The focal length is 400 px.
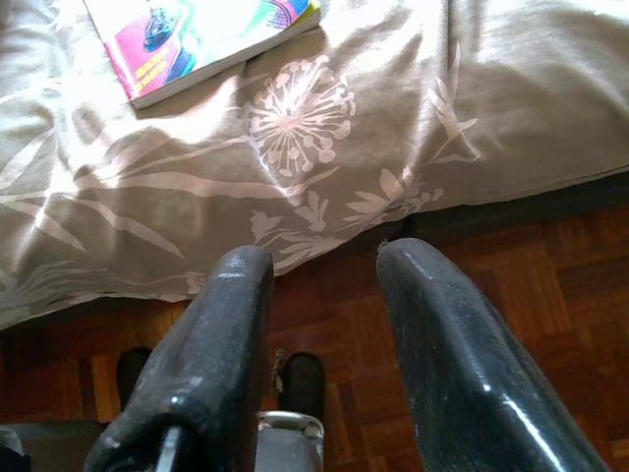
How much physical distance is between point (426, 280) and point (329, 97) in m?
0.238

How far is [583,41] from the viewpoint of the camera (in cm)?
29.3

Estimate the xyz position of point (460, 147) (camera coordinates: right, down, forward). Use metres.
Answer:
(0.122, -0.070, 0.325)

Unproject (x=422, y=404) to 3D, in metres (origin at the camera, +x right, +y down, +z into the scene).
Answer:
(0.020, 0.033, 0.074)

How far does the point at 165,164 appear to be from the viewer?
29.1 cm

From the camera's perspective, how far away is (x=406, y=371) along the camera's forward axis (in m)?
0.083

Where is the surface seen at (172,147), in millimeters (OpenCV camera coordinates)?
(-104, -61, 285)

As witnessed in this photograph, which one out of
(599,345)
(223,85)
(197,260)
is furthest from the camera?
(599,345)

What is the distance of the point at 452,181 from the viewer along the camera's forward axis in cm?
35.7

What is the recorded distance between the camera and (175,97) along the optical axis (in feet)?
0.905

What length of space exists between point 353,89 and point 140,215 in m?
0.195

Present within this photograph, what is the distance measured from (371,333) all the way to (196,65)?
0.550m

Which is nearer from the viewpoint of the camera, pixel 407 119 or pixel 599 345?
pixel 407 119

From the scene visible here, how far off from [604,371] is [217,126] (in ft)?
2.540

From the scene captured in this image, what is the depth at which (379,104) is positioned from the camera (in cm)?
29.2

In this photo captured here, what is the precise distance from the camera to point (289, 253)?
0.390 m

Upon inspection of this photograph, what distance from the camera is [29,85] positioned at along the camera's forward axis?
0.281m

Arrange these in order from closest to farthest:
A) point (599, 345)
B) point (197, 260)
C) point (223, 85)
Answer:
point (223, 85), point (197, 260), point (599, 345)

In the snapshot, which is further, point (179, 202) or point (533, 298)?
point (533, 298)

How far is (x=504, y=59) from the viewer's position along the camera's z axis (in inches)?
11.46

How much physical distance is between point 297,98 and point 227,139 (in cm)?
5.9

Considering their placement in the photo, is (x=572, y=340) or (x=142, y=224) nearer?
(x=142, y=224)

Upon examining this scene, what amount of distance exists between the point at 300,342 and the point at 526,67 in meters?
0.551
